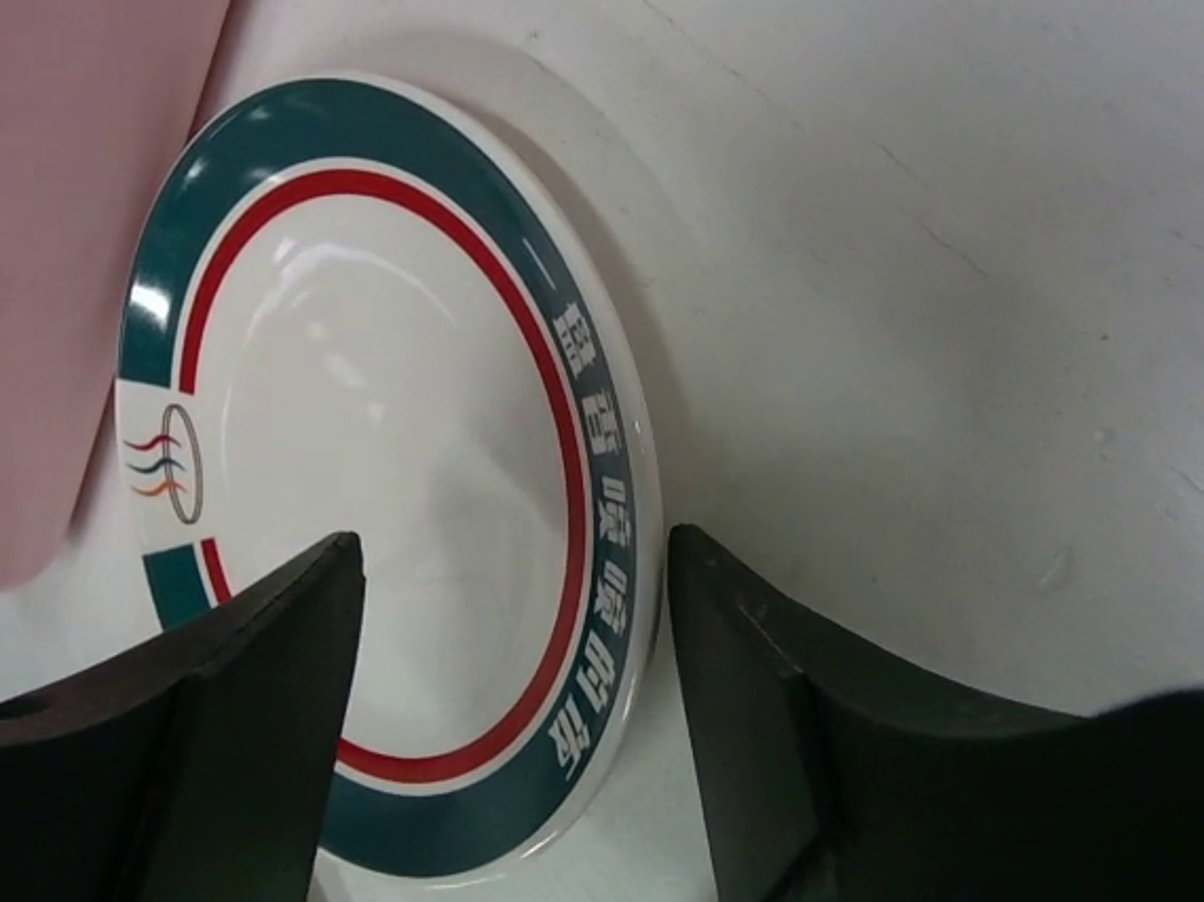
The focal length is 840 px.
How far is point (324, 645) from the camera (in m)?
0.119
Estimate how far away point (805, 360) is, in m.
0.134
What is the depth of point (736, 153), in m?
0.137
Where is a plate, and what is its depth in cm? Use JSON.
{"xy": [374, 347], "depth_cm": 19.3}
